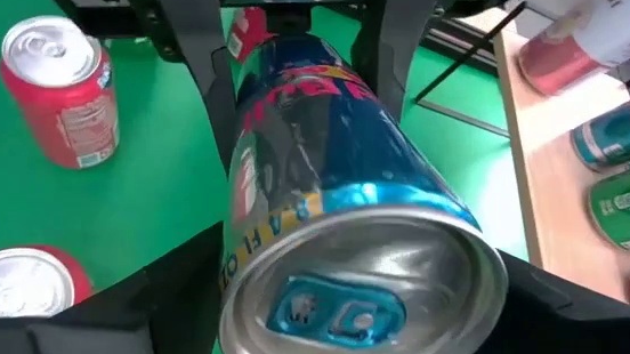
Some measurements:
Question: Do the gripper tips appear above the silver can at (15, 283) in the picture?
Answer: Yes.

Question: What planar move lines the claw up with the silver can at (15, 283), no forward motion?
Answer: Left 15.0 cm; down 5.8 cm.

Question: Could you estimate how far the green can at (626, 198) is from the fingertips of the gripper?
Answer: 31.2 cm.

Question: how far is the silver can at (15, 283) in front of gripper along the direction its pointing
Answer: 5.5 cm.

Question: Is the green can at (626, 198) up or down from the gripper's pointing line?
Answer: Down.

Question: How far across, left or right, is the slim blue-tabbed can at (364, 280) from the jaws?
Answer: Right 0.2 cm.

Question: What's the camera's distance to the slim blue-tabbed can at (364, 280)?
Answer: 6.8 cm.

